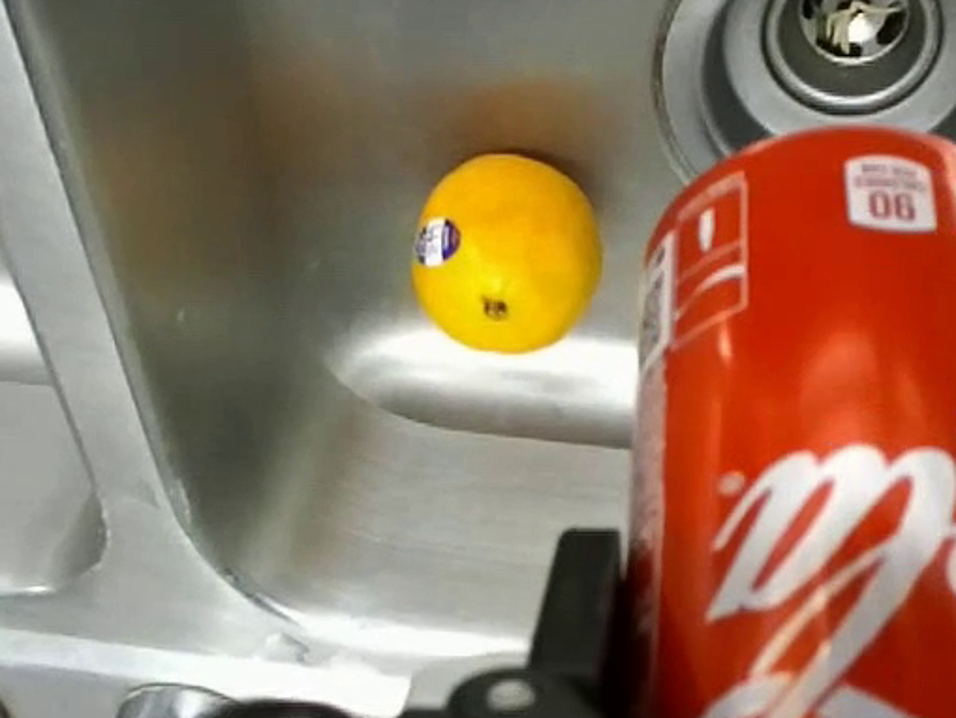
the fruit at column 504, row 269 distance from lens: 40.6 centimeters
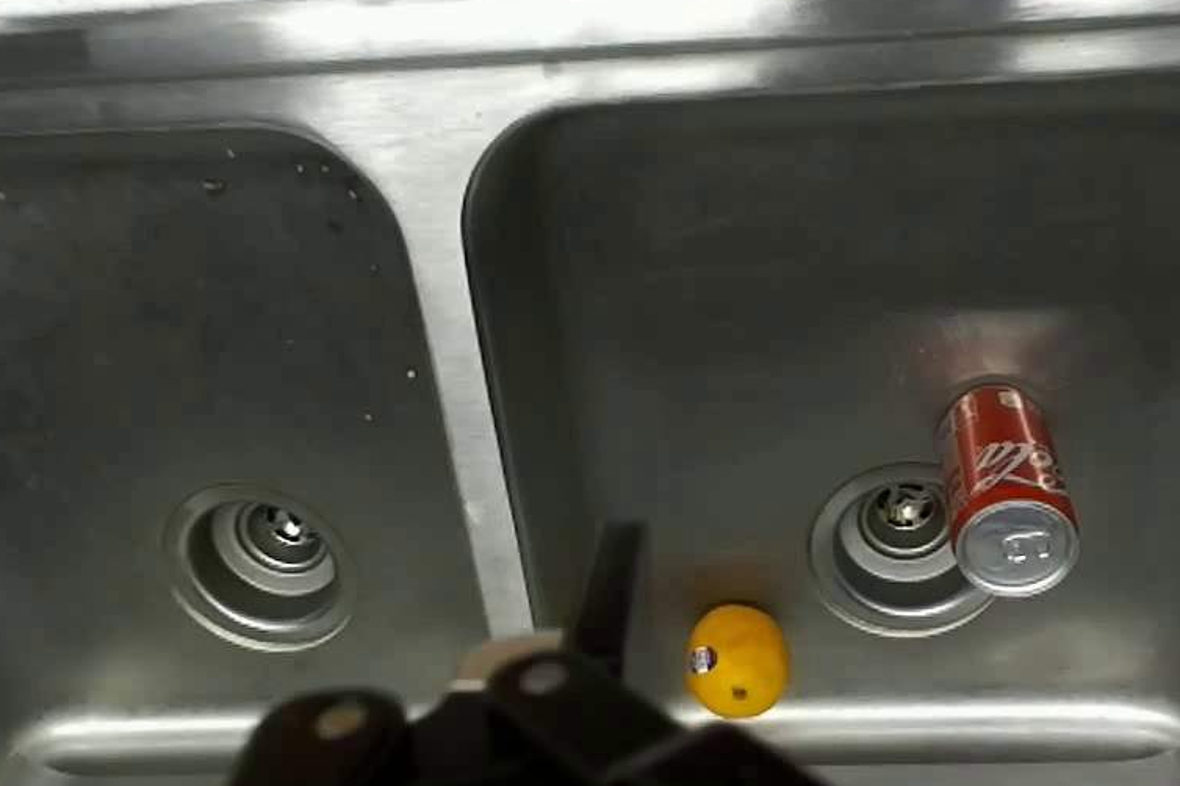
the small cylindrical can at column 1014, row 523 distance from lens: 50.4 centimeters
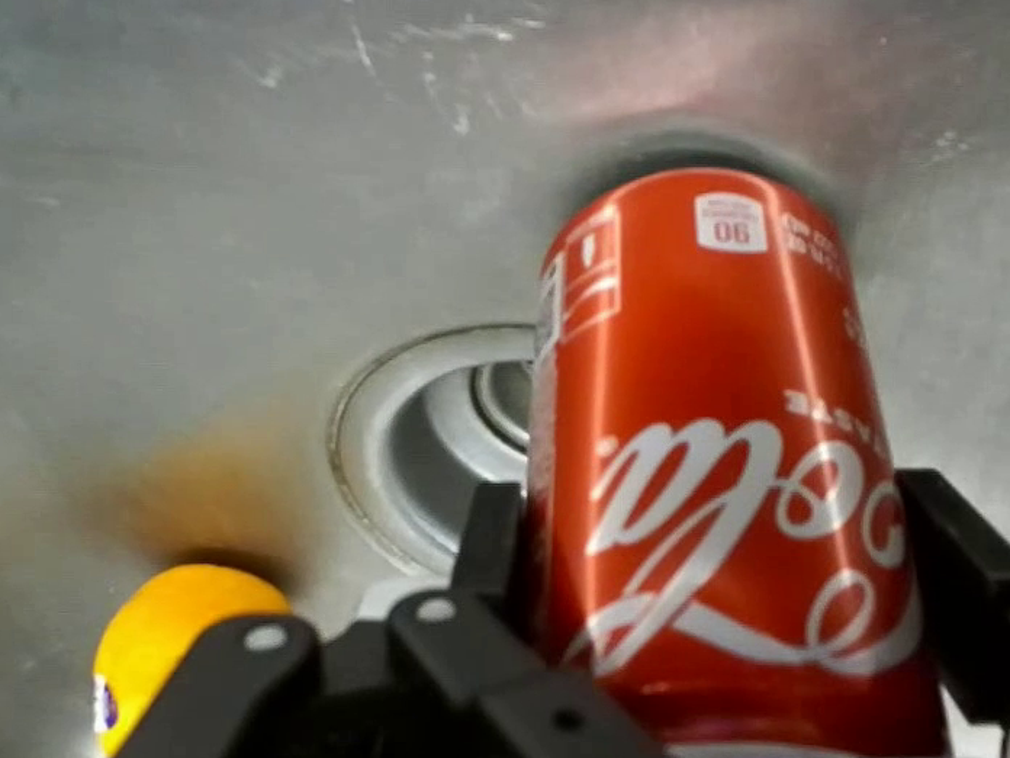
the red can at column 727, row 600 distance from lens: 12.6 centimeters
